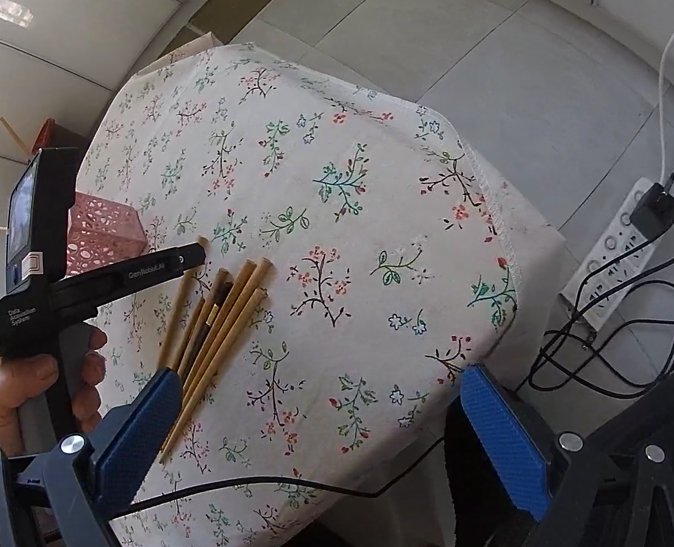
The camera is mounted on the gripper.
Q1. Distance of the spot at (542, 188) from the lens? (Unit: centimeters)
A1. 40.7 cm.

Q2. Compare the spot at (219, 284) with the spot at (373, 294): which one is closer to the camera?
A2. The spot at (373, 294).

Q3. How much distance separates the camera from the spot at (110, 212)? (Unit: centimeters)
A3. 33.2 cm.

Q4. For this image, determine the depth of the spot at (314, 93). (Unit: centimeters)
A4. 27.1 cm.

Q5. In the actual world, the spot at (314, 93) is how far from the spot at (219, 284)? (Unit: centimeters)
A5. 18.4 cm.

Q6. how far away is the spot at (536, 190) from the camera in this shot
(Unit: centimeters)
A6. 41.2 cm.

Q7. Estimate the true distance between the spot at (110, 212) and the spot at (461, 68). (Unit: centimeters)
A7. 55.7 cm.

